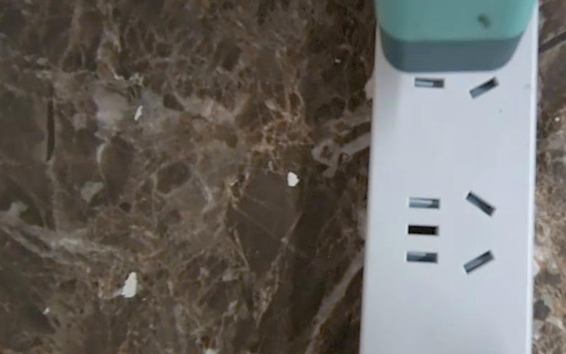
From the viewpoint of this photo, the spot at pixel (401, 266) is 12 centimeters away.
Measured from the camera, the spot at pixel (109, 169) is 17 centimeters away.
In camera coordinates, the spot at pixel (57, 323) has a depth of 17 centimeters.
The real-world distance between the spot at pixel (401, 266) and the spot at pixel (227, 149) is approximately 7 centimeters.
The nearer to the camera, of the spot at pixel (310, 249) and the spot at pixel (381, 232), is the spot at pixel (381, 232).
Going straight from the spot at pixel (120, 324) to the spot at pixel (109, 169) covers 4 centimeters.
